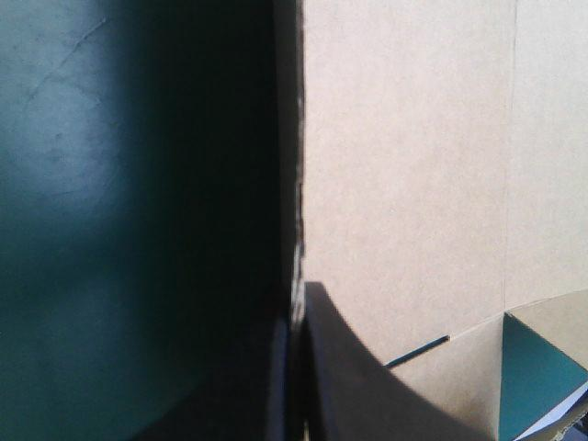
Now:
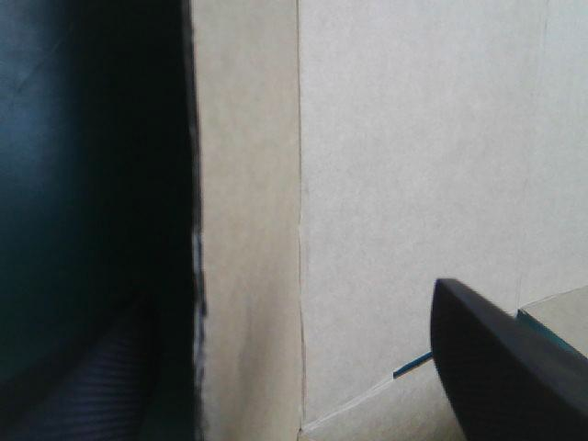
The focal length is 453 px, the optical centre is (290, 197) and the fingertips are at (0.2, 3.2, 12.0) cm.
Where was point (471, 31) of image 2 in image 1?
[441, 48]
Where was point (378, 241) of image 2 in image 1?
[360, 239]
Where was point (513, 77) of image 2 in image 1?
[484, 90]
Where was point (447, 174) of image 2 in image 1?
[425, 178]
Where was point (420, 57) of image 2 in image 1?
[393, 71]
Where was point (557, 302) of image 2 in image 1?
[544, 306]
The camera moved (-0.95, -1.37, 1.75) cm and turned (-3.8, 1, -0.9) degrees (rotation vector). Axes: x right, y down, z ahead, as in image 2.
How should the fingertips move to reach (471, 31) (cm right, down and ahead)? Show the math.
In image 1: (441, 48)
Lens distortion: small
Corrected for the turn = (441, 48) rotated by (3.8, -1, 0.9) degrees = (438, 17)
Shift in x = 438 - 471 = -33 px
Pixels from centre = 438 - 290 = 148 px
Depth = (focal length * move right - pixels from centre * move ahead) / shift = (453 * (-0.95) - 148 * 1.75) / (-33) = (-430.35 - 259) / (-33) = -689.35 / (-33) = 20.9 cm
Right of the camera = (x - centre x) * depth / focal length = (471 - 290) * 20.9 / 453 = 8.4 cm
Down from the camera = (y - centre y) * depth / focal length = (31 - 197) * 20.9 / 453 = -7.7 cm
From the fingertips = (right, down, depth) - fingertips = (8.4, -7.7, 20.9) - (0.2, 3.2, 12.0) = (8.2, -10.9, 8.9) cm
Would closing now pinch that exact spot? no
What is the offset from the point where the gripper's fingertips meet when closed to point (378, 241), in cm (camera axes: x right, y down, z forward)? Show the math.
In image 1: (360, 239)
Lens distortion: small
Corrected for the turn = (360, 239) rotated by (3.8, -1, 0.9) degrees = (351, 210)
Shift in y = 210 - 241 = -31 px
Pixels from centre = 210 - 197 = 13 px
Depth = (focal length * move down - pixels from centre * move ahead) / shift = (453 * (-1.37) - 13 * 1.75) / (-31) = (-620.61 - 22.75) / (-31) = -643.36 / (-31) = 20.8 cm
Right of the camera = (x - centre x) * depth / focal length = (378 - 290) * 20.8 / 453 = 4.0 cm
Down from the camera = (y - centre y) * depth / focal length = (241 - 197) * 20.8 / 453 = 2.0 cm
From the fingertips = (right, down, depth) - fingertips = (4.0, 2.0, 20.8) - (0.2, 3.2, 12.0) = (3.8, -1.2, 8.8) cm
Would closing now pinch that exact spot? no
